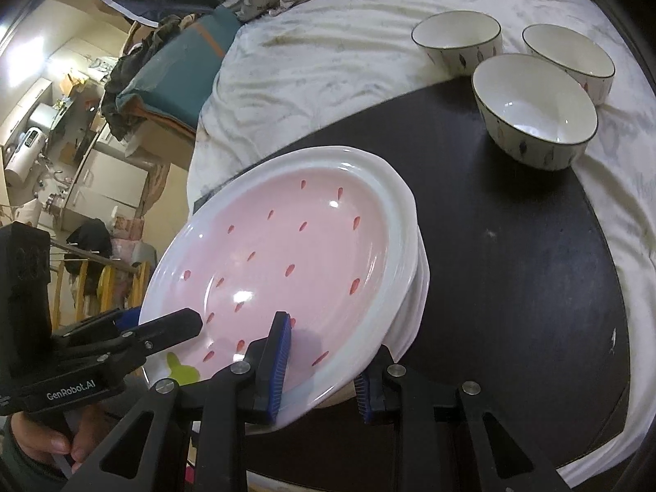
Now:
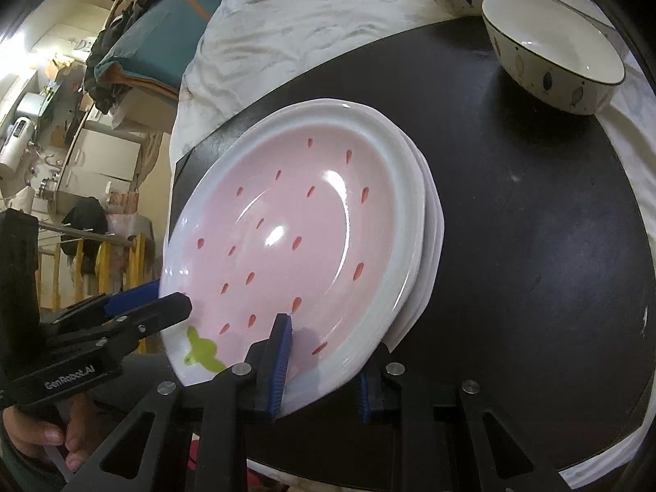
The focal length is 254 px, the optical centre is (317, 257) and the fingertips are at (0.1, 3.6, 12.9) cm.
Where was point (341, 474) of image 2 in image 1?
[345, 483]
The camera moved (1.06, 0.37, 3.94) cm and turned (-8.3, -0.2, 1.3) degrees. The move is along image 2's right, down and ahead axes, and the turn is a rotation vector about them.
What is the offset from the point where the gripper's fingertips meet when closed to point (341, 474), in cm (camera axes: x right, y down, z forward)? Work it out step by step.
Same point in image 1: (345, 483)
Lens distortion: too large to triangulate
Depth ~ 14.2 cm
Right of the camera ~ 1.8 cm
Down from the camera ~ 16.8 cm
Offset = (right, down, depth) - fingertips = (1.8, 16.8, 14.2) - (0.1, 3.6, 12.9) = (1.7, 13.2, 1.3) cm
If I closed now, would that point be between the fingertips? no
